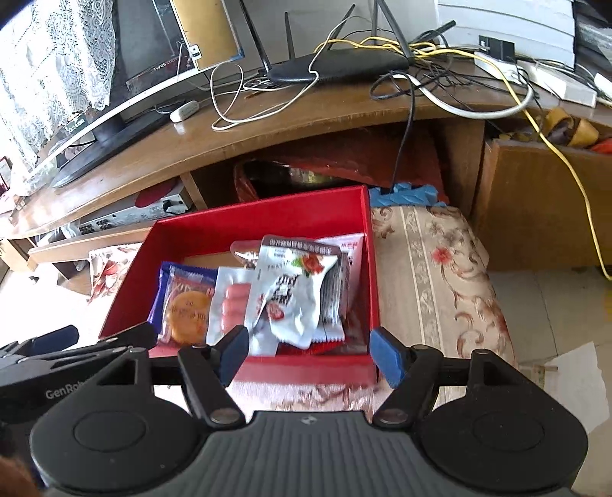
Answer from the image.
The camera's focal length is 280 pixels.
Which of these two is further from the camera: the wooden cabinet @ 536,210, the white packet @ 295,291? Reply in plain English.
The wooden cabinet lies farther out.
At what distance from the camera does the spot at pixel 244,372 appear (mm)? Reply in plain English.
Roughly 221 millimetres from the viewpoint.
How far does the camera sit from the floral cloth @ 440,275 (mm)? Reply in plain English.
I'd say 271 millimetres.
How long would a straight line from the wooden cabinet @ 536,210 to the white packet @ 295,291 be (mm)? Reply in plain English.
Straight line: 338 millimetres.
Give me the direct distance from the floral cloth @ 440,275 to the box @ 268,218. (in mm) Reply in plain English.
Just about 200 millimetres.
